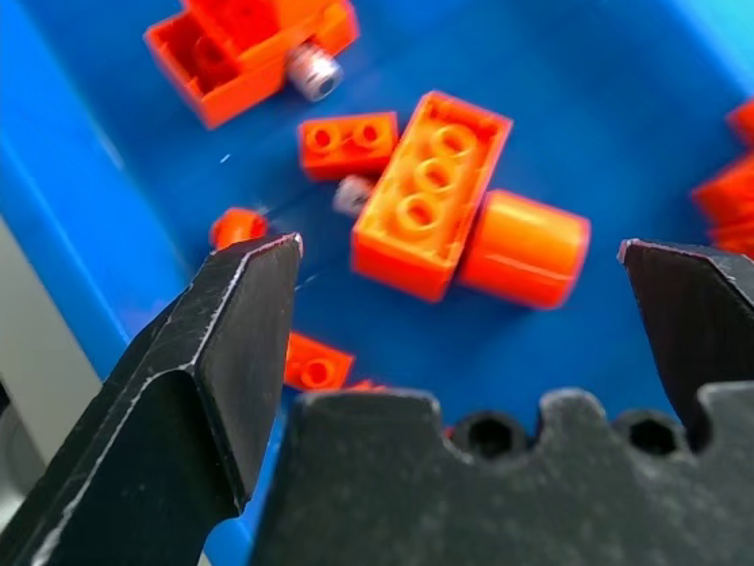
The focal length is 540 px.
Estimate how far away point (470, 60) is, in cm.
19.6
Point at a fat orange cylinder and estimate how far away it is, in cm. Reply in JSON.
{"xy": [526, 247], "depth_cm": 15.5}
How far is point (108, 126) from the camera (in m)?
0.187
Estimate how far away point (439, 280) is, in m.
0.158
